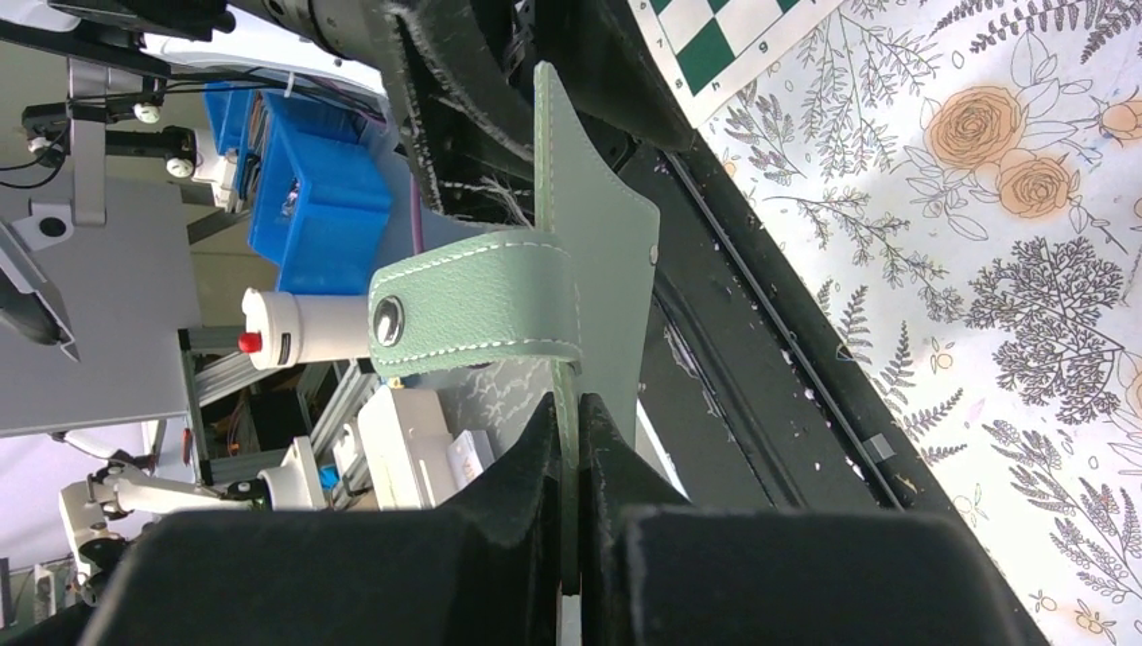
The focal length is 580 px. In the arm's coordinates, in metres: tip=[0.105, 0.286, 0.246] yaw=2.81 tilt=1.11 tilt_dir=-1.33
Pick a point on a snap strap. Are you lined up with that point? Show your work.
Snap strap: pixel (472, 303)
Spot straight below the gripper: (907, 355)
Gap right in the picture: about 0.027 m (measured parallel to the ground, though from here the point appears left of the landing spot)
Gap up in the picture: about 0.024 m
Picture right, in the arm's axes = (cos(yaw), sin(yaw)) = (cos(2.81), sin(2.81)) = (-0.946, 0.326)
Picture up, in the arm's axes = (-sin(yaw), cos(yaw)) = (-0.326, -0.946)
Move = gap right * picture right + gap up * picture up = 0.027 * (-0.946, 0.326) + 0.024 * (-0.326, -0.946) = (-0.033, -0.014) m
Goal = tip + move = (0.105, 0.286) + (-0.033, -0.014) = (0.072, 0.272) m
Distance to move = sqrt((-0.033)^2 + (-0.014)^2) = 0.036 m
Lined up (within 0.02 m)? 0.036 >= 0.02, so no
